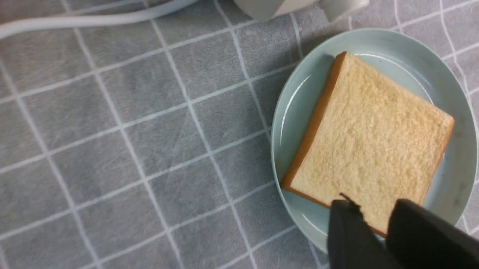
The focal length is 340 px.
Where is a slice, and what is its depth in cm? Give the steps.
Position in the image: (371, 138)
Opposite edges: (309, 120), (434, 174)
Span in the image = sqrt((434 - 309)^2 + (174 - 120)^2) = 136 px
Real span ≈ 10.8 cm
Depth = focal length * real span / span in the image = 340 * 10.8 / 136 = 27.0 cm
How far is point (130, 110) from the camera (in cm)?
21.3
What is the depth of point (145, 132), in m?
0.216
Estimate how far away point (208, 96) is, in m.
0.229
